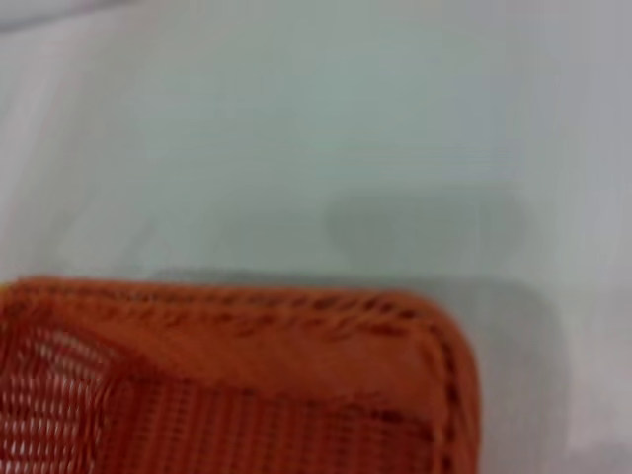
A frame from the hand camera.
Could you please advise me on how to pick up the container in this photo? Please grip it gently by its rim and lift it evenly, so the sides don't bend.
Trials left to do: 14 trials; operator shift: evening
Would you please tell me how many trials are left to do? 14 trials
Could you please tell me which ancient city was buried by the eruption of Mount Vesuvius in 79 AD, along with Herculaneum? The city was Pompeii.
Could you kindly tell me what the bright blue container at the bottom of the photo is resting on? The container is actually orange-red rather than blue, and it is resting on a pale surface.
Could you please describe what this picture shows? This slightly blurry picture shows part of an orange-red woven basket with rounded corners, resting on a pale, whitish surface.
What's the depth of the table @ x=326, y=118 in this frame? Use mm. 397
